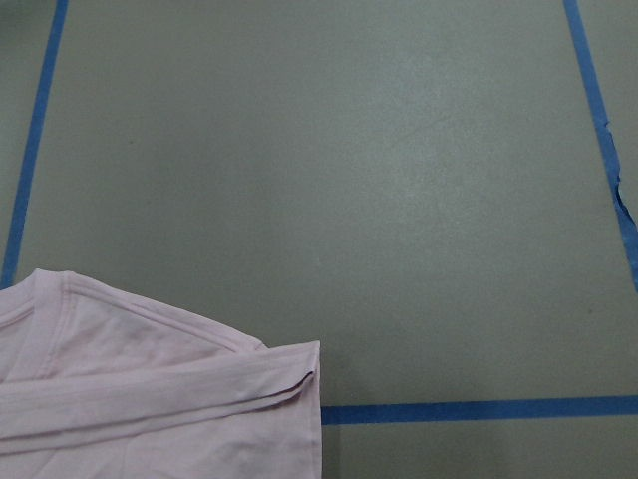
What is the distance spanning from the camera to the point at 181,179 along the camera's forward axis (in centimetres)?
31.6

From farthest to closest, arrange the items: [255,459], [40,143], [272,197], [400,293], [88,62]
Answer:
[88,62] > [40,143] > [272,197] > [400,293] > [255,459]

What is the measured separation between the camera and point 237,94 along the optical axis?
1.102 ft

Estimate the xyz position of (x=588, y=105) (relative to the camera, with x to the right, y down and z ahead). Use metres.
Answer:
(0.184, -0.091, 0.315)

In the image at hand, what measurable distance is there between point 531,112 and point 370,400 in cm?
22.0

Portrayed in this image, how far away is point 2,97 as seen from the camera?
34.9 cm

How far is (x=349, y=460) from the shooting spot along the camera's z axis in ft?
0.824

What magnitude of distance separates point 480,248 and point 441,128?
0.089 m

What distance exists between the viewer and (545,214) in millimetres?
291

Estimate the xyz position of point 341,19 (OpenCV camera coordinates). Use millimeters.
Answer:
(16, -167, 353)

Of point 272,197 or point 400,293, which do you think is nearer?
point 400,293

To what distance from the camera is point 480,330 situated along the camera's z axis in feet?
0.886

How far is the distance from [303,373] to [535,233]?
167mm

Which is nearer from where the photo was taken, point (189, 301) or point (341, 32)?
point (189, 301)

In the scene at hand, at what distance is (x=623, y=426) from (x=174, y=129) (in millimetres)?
333

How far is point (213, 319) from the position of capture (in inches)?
11.13

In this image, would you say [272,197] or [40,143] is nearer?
[272,197]

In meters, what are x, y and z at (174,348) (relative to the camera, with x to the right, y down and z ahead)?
(-0.087, 0.067, 0.277)

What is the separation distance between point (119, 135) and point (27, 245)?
0.318 ft

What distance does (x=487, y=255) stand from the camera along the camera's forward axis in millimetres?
285

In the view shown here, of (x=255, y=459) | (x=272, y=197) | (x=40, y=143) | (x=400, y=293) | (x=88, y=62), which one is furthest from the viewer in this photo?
(x=88, y=62)

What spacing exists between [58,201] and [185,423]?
0.577ft

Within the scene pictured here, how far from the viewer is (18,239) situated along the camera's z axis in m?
0.308
